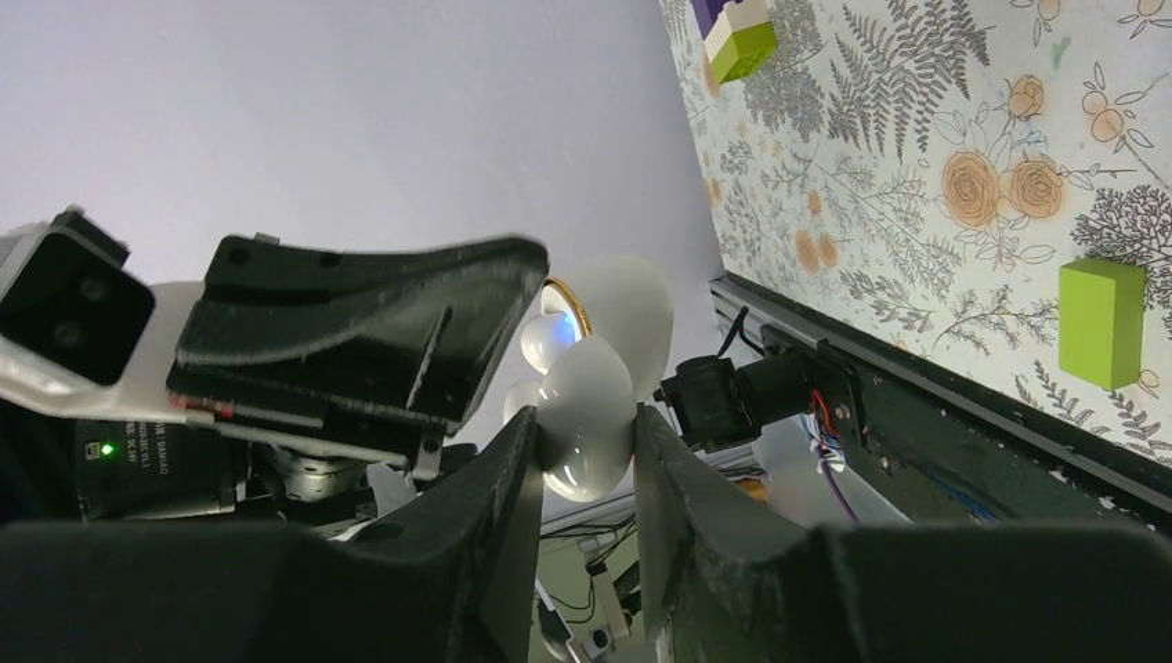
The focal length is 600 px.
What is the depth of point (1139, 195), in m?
0.219
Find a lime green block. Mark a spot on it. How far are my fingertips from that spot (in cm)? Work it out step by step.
Where the fingertips would meet: pixel (588, 412), depth ≈ 14.9 cm
Lime green block: pixel (1100, 283), depth ≈ 23.1 cm
Ahead = object depth - fingertip depth = 23.1 - 14.9 = 8.2 cm
Right of the fingertips ≈ 20.0 cm
Down from the fingertips ≈ -4.0 cm
Total distance = √(ahead² + right² + down²) = √(8.2² + 20.0² + (-4.0)²) = 22.0 cm
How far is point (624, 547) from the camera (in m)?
0.970
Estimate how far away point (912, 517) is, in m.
0.465
